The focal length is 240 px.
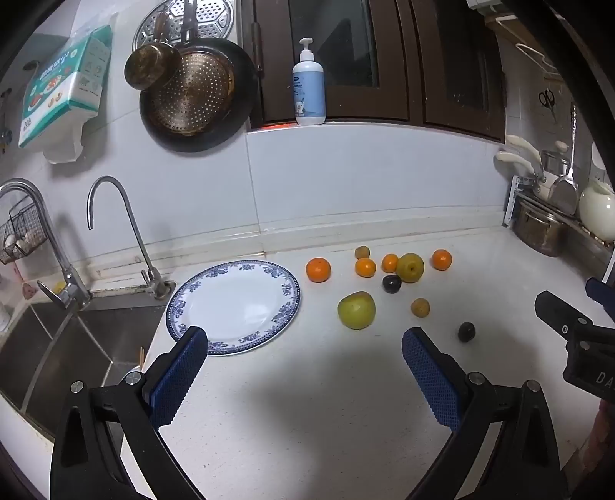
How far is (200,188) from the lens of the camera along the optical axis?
0.407 m

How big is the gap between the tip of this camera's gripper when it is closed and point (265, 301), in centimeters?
22.7

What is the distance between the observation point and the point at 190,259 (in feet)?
1.524

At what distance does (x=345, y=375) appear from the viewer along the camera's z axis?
0.238m

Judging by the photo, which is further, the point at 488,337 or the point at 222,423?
the point at 488,337

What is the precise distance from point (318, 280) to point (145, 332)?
318 millimetres

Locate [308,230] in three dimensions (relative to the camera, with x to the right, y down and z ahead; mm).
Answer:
(7, -62, 473)

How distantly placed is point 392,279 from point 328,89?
398 millimetres

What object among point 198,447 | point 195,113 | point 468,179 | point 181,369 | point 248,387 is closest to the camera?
point 181,369

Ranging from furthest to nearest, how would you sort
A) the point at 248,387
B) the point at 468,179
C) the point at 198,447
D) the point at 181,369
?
the point at 468,179, the point at 248,387, the point at 198,447, the point at 181,369

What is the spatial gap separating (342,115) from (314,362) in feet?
1.518

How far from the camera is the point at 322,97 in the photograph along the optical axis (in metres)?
0.362

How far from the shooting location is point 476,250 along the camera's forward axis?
435 millimetres

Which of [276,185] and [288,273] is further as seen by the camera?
[276,185]

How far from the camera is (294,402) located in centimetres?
21.3

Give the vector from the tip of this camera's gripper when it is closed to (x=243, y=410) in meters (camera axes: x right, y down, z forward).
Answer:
(-0.064, 0.121, 0.075)

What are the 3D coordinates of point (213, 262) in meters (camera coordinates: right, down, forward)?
(-0.191, 0.004, 0.469)

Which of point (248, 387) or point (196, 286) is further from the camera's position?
point (196, 286)

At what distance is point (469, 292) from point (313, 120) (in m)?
0.412

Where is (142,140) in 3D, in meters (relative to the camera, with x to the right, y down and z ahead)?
(-0.311, -0.232, 0.330)

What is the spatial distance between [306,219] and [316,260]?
125mm

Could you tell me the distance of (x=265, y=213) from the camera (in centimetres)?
45.5

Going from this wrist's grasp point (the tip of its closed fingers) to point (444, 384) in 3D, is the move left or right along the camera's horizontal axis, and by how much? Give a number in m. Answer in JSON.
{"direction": "right", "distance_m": 0.047}

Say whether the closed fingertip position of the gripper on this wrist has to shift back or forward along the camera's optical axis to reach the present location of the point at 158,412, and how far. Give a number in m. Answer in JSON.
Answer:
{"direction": "back", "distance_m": 0.077}

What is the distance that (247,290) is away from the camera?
0.376 metres

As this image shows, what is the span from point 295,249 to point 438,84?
546 mm

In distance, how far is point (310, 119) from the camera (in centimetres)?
37.8
